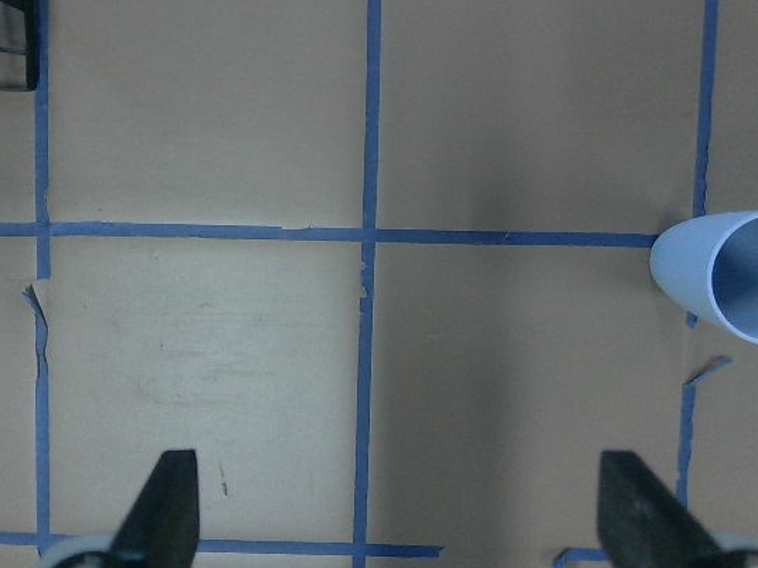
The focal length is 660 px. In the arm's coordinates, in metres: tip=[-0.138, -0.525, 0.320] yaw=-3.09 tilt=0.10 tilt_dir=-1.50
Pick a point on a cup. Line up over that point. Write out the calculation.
Cup: at (743, 281)
Going straight down, the gripper lands at: (364, 302)
Gap right in the picture ≈ 0.267 m
Gap up in the picture ≈ 0.011 m
Picture right, in the arm's axes = (cos(yaw), sin(yaw)) = (cos(-3.09), sin(-3.09)) = (-0.999, -0.052)
Picture up, in the arm's axes = (-sin(yaw), cos(yaw)) = (0.052, -0.999)
Move = gap right · picture right + gap up · picture up = 0.267 · (-0.999, -0.052) + 0.011 · (0.052, -0.999) = (-0.266, -0.025) m
New position = tip + move = (-0.138, -0.525) + (-0.266, -0.025) = (-0.404, -0.550) m
Distance to move = √((-0.266)² + (-0.025)²) = 0.267 m
Lined up already (within 0.02 m)? 0.267 ≥ 0.02, so no
